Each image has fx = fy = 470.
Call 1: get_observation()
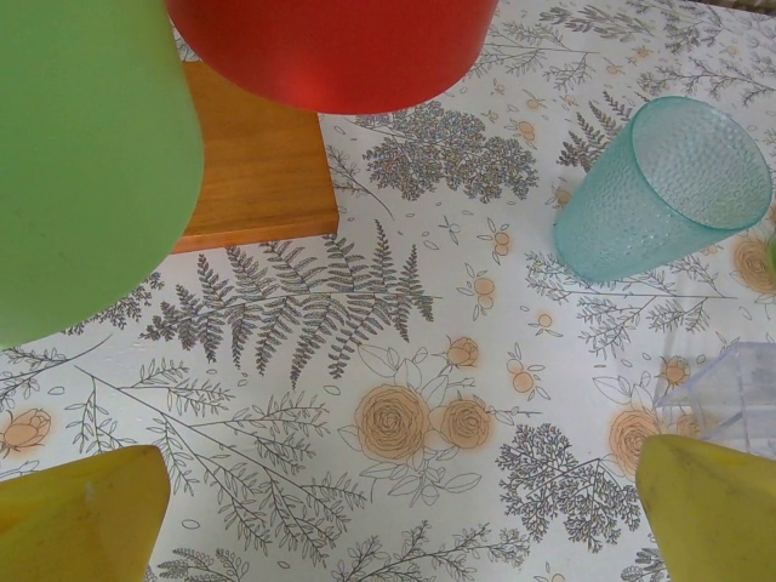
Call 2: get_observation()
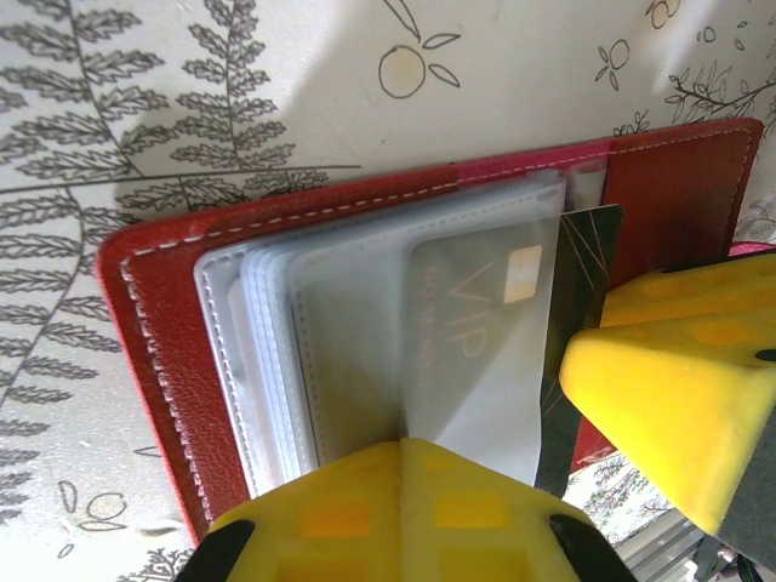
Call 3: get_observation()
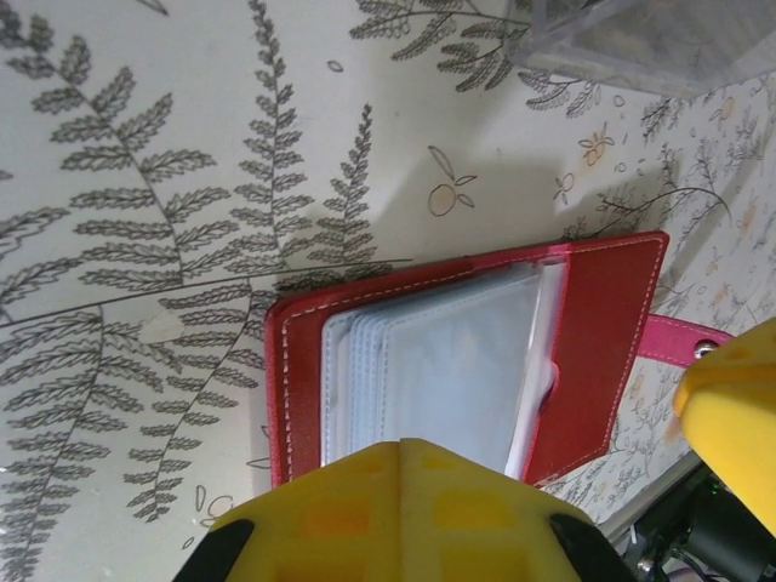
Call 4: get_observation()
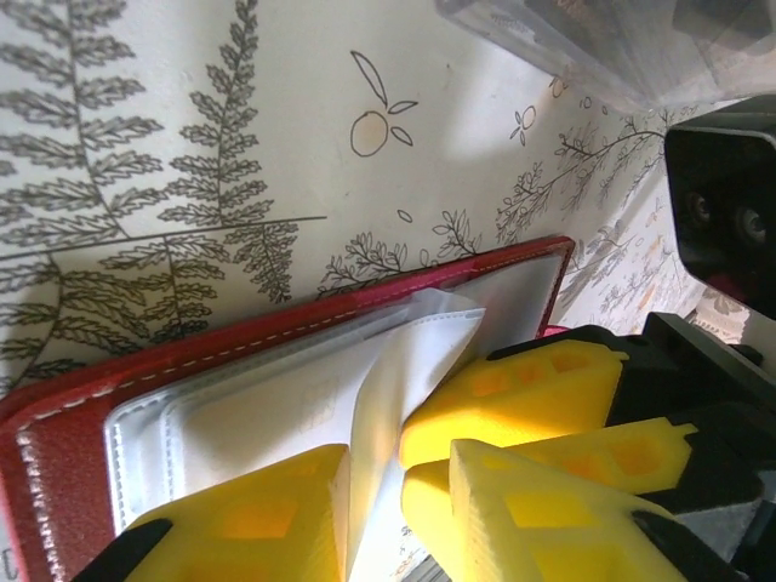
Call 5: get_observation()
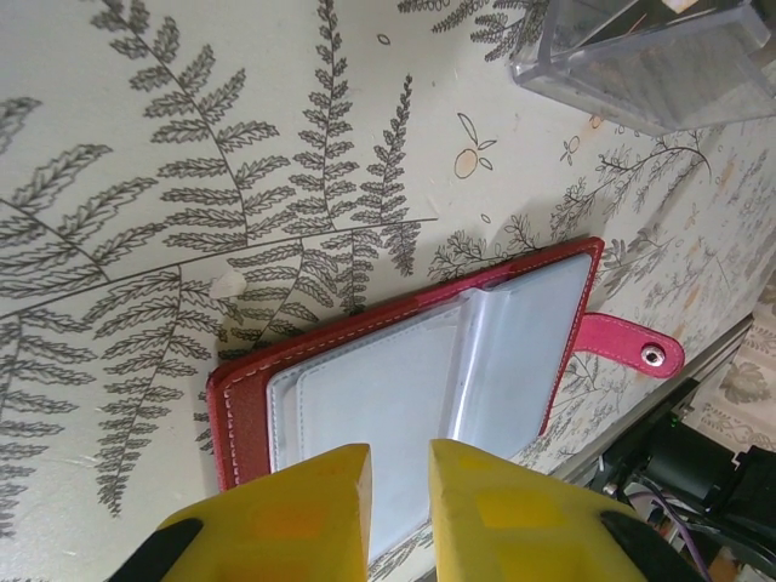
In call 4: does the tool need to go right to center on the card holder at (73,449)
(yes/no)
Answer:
no
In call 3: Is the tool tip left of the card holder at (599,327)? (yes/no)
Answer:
yes
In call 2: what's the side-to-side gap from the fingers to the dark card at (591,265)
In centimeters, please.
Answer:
Looks like 4.2 centimetres to the right.
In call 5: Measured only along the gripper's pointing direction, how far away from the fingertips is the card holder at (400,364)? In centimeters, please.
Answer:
Around 3.8 centimetres to go.
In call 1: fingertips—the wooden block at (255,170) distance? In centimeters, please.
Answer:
The gap is 21.9 centimetres.
